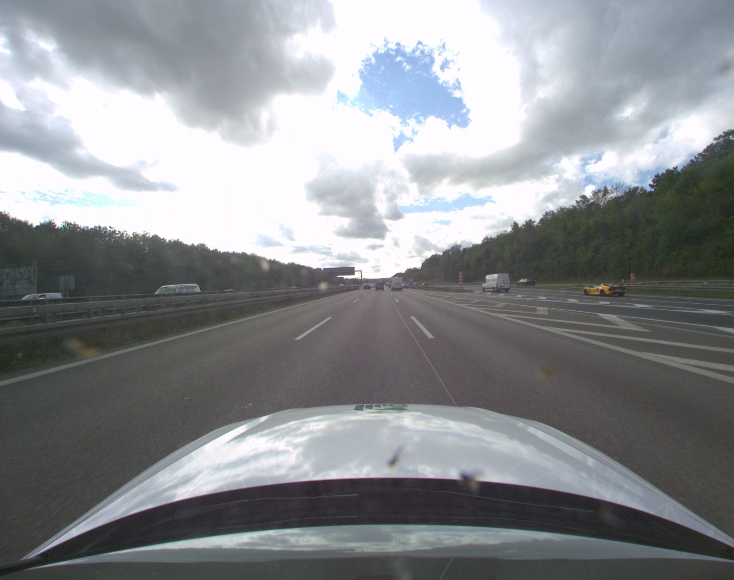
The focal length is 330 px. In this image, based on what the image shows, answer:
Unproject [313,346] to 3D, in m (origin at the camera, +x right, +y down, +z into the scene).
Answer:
(-1.32, 1.37, 8.09)

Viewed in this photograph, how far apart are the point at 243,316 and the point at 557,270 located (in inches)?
2745

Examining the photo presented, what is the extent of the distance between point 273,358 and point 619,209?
255 ft

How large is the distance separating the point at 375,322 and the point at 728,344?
9.61 m

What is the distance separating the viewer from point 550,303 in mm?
20961

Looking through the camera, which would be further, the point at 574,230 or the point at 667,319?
the point at 574,230

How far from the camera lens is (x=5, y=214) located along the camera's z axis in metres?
67.1

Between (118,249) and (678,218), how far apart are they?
10924cm

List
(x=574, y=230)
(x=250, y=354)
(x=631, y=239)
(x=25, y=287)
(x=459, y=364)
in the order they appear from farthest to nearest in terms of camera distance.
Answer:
(x=574, y=230) > (x=631, y=239) > (x=25, y=287) > (x=250, y=354) > (x=459, y=364)

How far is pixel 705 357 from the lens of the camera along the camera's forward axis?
6.13 m

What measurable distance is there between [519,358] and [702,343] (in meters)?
5.03

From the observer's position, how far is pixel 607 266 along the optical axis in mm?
54161

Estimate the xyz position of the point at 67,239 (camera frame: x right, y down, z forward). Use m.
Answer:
(-58.16, -9.65, 64.78)

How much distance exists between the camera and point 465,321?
12344mm

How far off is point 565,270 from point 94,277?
328ft

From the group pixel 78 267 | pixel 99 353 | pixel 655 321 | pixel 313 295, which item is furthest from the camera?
pixel 78 267

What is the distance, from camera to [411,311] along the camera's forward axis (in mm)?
17533

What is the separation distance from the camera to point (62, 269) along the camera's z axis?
6520 centimetres

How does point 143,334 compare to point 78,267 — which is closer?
point 143,334

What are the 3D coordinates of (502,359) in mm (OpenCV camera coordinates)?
(2652, 1338, 6336)

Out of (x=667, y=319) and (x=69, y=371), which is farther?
(x=667, y=319)

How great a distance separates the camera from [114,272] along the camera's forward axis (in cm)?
7577

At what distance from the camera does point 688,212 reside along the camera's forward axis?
47.5 meters
